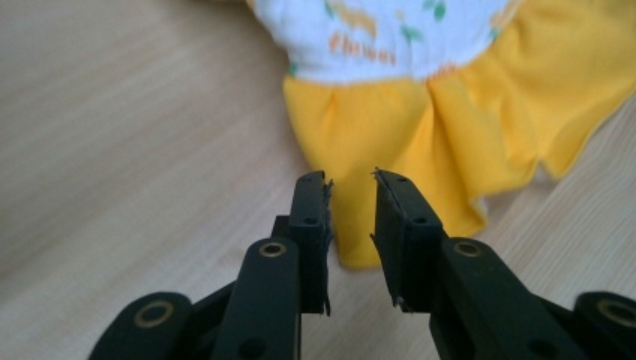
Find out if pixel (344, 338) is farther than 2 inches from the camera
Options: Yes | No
Yes
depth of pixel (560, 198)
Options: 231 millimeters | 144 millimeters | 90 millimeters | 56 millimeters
144 millimeters
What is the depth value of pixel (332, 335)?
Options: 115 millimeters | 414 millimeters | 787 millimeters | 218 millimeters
115 millimeters
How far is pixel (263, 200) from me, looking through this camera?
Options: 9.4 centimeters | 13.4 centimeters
13.4 centimeters
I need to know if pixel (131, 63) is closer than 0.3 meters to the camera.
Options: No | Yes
Yes
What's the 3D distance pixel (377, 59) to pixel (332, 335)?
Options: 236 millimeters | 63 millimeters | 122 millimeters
122 millimeters
